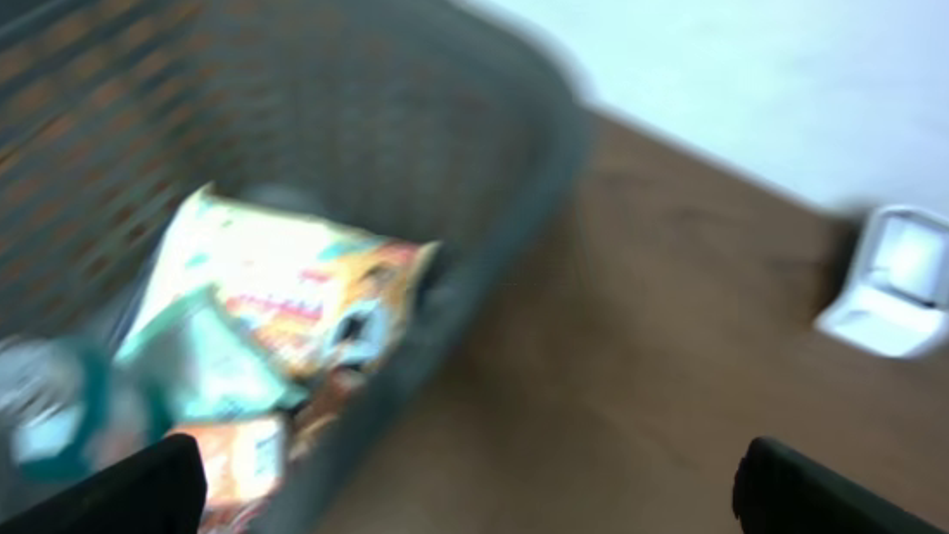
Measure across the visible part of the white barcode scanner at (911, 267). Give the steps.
Real size ~ 13.7 cm
Opposite edges: (875, 351), (934, 216)
Apparent size = sqrt((934 - 875)**2 + (351 - 216)**2) = 147 px
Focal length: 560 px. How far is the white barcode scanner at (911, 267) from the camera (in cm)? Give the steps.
Distance from the camera = focal length * real size / apparent size = 560 * 13.7 / 147 = 52.2 cm
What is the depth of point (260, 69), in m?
0.407
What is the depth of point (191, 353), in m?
0.410
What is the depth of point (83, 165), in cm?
36.8
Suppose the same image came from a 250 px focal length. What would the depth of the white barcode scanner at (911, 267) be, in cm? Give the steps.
Distance from the camera = focal length * real size / apparent size = 250 * 13.7 / 147 = 23.3 cm
